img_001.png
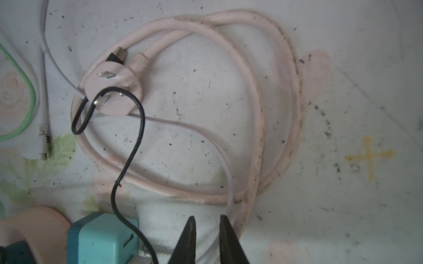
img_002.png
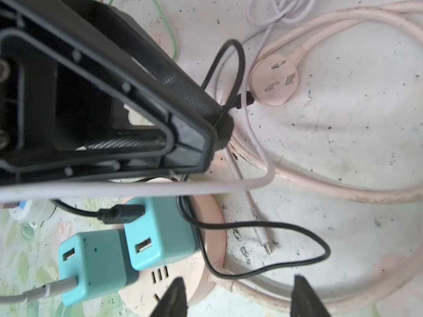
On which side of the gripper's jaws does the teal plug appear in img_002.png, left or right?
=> left
